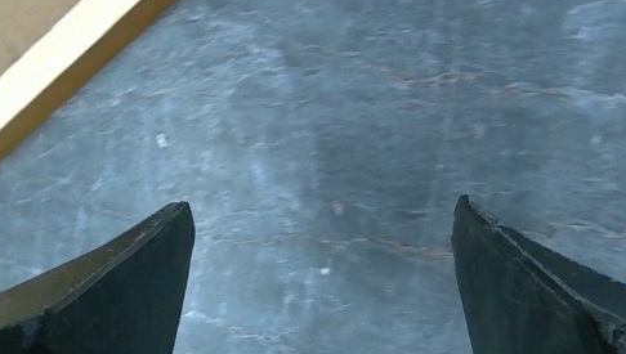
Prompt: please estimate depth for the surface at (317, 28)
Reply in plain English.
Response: Somewhere near 0.200 m.

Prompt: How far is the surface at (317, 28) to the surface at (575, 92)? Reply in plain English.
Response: Roughly 0.093 m in a straight line.

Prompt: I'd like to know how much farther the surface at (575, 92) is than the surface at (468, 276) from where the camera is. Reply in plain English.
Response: Roughly 0.055 m.

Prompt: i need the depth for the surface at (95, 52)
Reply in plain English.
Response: The depth is 0.205 m.

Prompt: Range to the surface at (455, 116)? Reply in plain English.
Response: Somewhere near 0.195 m.

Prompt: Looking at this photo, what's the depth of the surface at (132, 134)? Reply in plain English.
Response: I'd say 0.217 m.

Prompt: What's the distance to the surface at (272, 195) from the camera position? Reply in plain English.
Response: 0.210 m.

